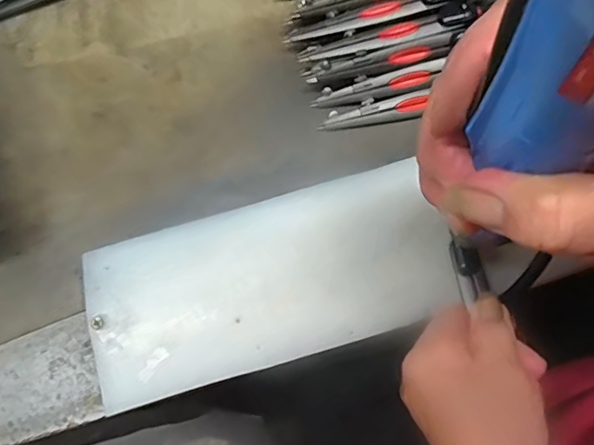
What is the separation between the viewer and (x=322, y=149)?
319mm

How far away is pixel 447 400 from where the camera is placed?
0.764ft

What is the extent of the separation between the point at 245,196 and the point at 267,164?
2.5cm

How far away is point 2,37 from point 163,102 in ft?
0.409

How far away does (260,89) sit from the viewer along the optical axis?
33.4 cm

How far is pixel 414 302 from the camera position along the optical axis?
29.0cm

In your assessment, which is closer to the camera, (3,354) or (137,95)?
(3,354)

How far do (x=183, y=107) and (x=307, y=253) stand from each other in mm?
128

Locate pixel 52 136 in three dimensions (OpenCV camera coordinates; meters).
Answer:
(-0.156, -0.055, 0.329)

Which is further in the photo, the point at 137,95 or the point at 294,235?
the point at 137,95

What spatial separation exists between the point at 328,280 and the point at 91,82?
205 mm

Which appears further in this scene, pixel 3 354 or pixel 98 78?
pixel 98 78

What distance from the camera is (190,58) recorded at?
1.136 feet

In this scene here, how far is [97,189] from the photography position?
0.317 metres

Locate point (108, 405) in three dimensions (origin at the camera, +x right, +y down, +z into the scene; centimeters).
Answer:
(-10.3, 10.0, 28.1)

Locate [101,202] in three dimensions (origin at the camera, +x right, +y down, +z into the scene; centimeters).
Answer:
(-12.0, -1.2, 31.4)

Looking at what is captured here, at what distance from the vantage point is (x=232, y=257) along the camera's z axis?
0.297 meters

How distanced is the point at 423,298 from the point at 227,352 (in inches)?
4.50

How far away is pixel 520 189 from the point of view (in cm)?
14.1

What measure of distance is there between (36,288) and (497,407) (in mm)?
258

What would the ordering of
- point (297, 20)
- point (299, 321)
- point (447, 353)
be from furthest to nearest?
1. point (297, 20)
2. point (299, 321)
3. point (447, 353)

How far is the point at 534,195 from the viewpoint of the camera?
0.453 feet

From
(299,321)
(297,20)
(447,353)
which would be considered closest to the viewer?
(447,353)
